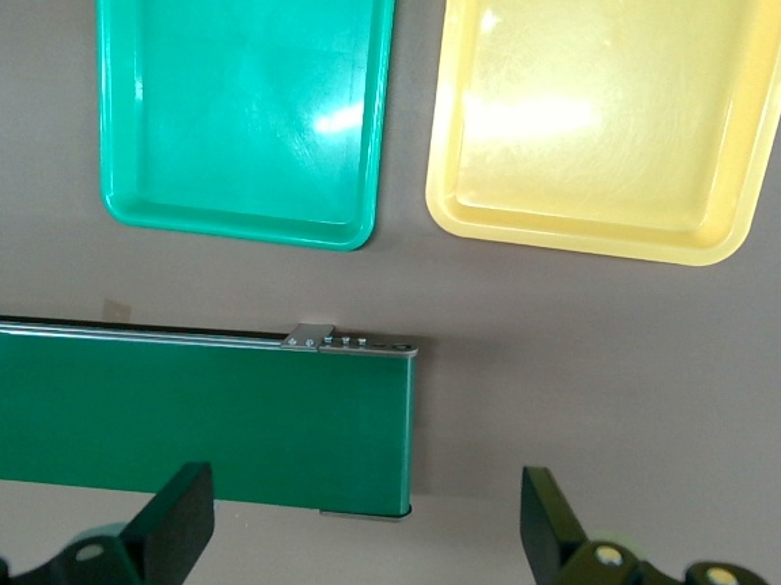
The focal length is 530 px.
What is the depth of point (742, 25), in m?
0.412
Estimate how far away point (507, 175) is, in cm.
45.8
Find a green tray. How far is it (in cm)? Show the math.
Pixel: (245, 67)
Edge pixels: (101, 105), (383, 105)
Span in the image = 383 - 101 = 282 px
Physical span: about 25.0 cm
Distance = focal length * physical span / span in the image = 530 * 25.0 / 282 = 47.0 cm
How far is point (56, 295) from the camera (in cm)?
52.9
